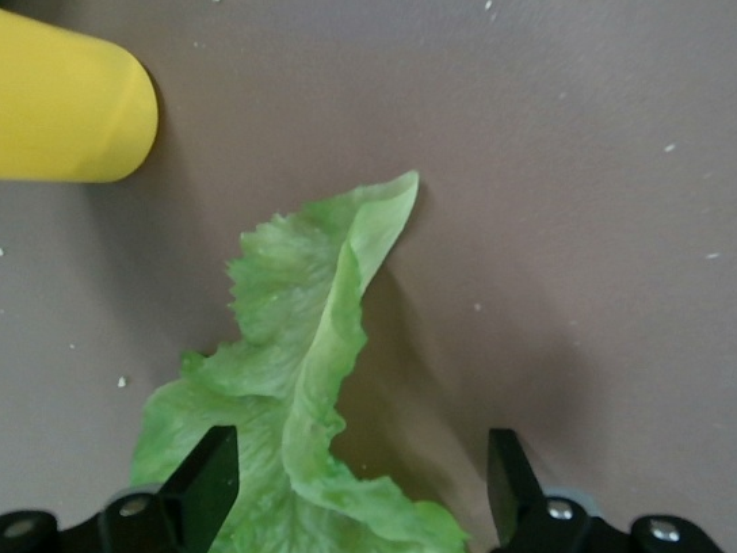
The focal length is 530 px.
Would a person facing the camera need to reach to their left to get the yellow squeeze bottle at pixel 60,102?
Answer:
No
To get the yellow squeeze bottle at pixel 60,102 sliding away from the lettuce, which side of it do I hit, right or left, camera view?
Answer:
Right
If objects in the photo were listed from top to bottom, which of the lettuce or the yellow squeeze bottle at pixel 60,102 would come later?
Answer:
The lettuce
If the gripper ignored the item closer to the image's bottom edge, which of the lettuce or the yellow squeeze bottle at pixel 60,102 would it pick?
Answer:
The yellow squeeze bottle
